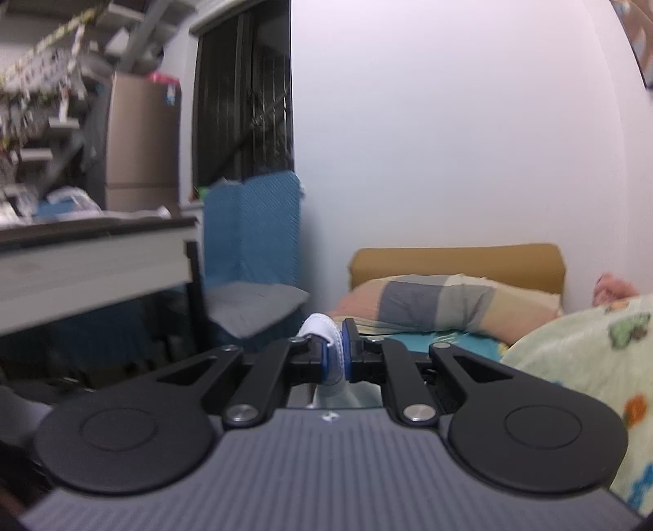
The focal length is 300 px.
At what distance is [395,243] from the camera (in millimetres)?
1237

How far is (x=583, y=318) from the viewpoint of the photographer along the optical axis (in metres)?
0.38

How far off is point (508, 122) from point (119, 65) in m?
2.48

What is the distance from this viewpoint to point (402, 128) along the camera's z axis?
1162 mm

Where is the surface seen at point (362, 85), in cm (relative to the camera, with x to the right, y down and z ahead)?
(13.3, -74.7, 120.2)

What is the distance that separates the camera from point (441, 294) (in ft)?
2.58

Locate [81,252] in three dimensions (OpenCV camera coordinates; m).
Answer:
(-0.576, -0.003, 0.521)

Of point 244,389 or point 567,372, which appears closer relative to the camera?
point 244,389

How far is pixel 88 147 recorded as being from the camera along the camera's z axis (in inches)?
59.47

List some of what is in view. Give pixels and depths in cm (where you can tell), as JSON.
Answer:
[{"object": "white garment", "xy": [323, 327]}, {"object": "striped pillow", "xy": [433, 306], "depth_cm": 76.5}, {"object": "tan headboard", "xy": [457, 261], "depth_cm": 102.9}]

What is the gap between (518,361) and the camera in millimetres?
430

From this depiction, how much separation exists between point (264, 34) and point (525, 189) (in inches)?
66.03

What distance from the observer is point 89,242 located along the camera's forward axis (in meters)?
0.54

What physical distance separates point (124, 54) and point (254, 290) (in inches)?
79.27

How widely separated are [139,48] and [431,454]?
257.2cm

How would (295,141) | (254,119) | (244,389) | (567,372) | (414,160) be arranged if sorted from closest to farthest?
(244,389), (567,372), (414,160), (295,141), (254,119)

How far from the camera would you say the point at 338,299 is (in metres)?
1.39

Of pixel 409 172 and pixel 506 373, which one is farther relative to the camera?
pixel 409 172
